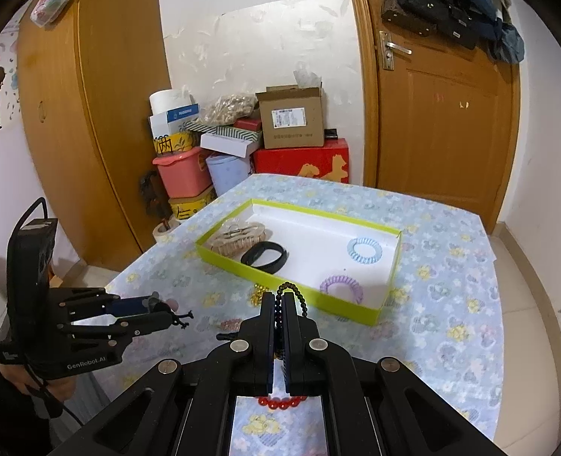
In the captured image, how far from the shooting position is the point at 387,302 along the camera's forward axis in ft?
0.817

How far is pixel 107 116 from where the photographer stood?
63.5 centimetres

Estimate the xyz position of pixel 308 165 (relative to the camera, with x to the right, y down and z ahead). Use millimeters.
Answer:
(116, -258, 927)

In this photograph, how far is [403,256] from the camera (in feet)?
1.010

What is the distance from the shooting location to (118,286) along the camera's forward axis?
319 millimetres

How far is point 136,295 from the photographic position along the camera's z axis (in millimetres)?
298

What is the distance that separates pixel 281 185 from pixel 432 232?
1.170 feet

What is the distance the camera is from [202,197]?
98.1 cm

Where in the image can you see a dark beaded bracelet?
(296, 290)

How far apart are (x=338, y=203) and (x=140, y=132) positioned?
898 millimetres

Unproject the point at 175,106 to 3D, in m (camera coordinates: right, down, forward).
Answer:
(-0.467, -0.555, 0.859)

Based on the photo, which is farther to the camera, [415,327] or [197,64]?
[197,64]

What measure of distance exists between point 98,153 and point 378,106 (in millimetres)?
1159

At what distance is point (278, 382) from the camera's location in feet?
0.615

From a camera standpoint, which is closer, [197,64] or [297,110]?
[297,110]

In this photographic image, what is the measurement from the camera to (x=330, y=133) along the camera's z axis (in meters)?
0.969

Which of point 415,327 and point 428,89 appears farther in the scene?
point 428,89

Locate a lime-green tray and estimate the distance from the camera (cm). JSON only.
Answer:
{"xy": [238, 267], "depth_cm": 29.8}

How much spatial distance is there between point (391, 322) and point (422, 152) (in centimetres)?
97.3
